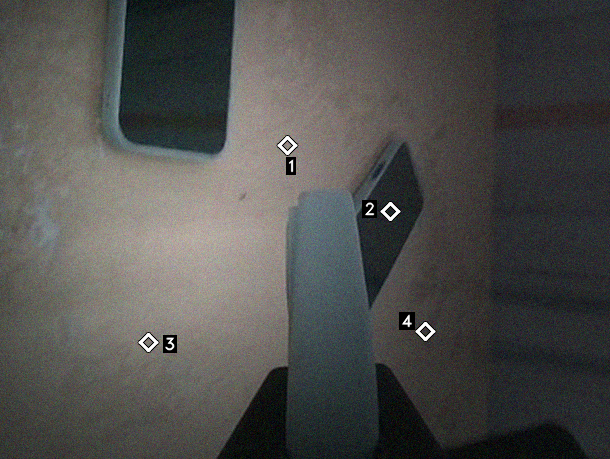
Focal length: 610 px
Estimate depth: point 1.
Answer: 38.0 centimetres
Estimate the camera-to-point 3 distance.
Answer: 29.9 centimetres
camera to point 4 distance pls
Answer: 56.6 centimetres
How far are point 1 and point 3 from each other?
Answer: 14.9 centimetres
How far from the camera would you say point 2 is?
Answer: 47.5 centimetres
